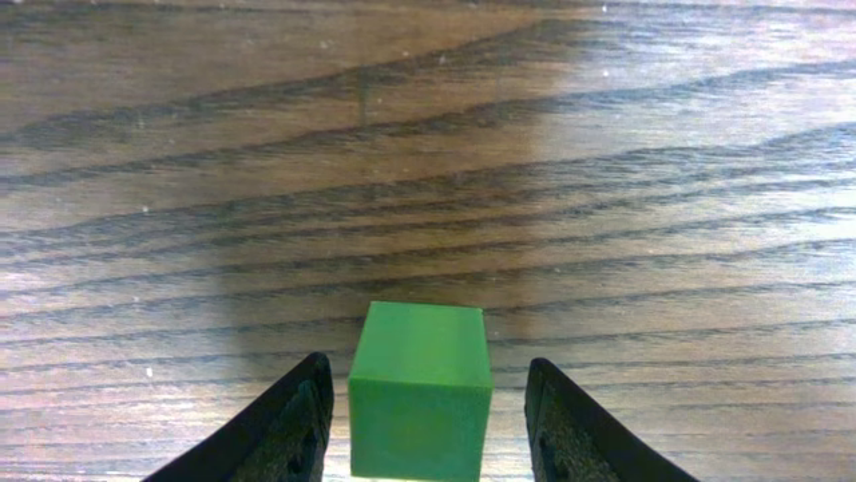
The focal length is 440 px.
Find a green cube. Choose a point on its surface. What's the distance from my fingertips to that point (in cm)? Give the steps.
Where the fingertips would meet: pixel (427, 380), depth: about 9.9 cm
Green cube: pixel (420, 382), depth: about 7.7 cm
Ahead = object depth - fingertip depth = 7.7 - 9.9 = -2.2 cm
Right of the fingertips: about -0.1 cm
Down from the fingertips: about -0.7 cm
Total distance = sqrt(ahead^2 + right^2 + down^2) = sqrt((-2.2)^2 + (-0.1)^2 + (-0.7)^2) = 2.3 cm
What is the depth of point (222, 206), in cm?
9.3
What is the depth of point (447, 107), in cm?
8.4
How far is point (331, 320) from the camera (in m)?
0.104
